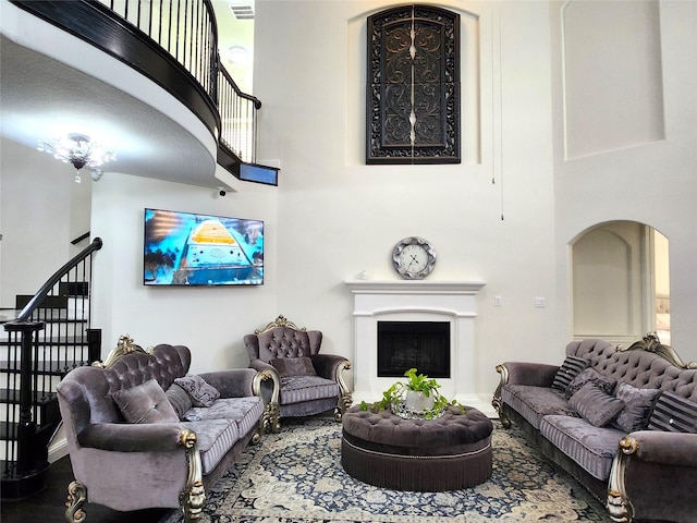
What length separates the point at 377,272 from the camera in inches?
230

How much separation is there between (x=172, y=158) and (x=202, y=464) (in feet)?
8.86

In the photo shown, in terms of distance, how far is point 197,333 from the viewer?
17.2 ft

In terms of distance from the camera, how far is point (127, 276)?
15.7ft

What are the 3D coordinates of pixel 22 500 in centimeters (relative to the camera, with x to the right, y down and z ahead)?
(-226, 165, 303)

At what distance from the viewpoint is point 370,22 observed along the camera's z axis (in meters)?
6.09

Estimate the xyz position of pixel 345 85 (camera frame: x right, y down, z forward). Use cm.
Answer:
(-4, -243, 606)

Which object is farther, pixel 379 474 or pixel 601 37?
pixel 601 37

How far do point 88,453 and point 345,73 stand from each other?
5.31 metres

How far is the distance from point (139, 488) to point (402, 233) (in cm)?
417

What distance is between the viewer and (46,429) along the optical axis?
3338 mm

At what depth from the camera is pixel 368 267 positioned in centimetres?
586

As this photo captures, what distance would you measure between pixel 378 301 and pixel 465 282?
44.9 inches

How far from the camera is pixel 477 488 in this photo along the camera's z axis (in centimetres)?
327

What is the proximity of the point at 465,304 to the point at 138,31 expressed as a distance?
180 inches

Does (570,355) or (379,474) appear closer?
(379,474)

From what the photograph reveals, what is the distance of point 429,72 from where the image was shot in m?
6.05

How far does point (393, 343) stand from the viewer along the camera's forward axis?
583cm

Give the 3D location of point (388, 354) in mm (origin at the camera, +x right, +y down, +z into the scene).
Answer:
(529, 1240, 5828)

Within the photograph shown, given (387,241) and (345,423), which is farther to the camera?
(387,241)

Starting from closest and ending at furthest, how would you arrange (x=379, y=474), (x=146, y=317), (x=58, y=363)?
(x=379, y=474), (x=58, y=363), (x=146, y=317)

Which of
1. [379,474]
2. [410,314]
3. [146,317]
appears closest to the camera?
[379,474]

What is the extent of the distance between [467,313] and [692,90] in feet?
11.1
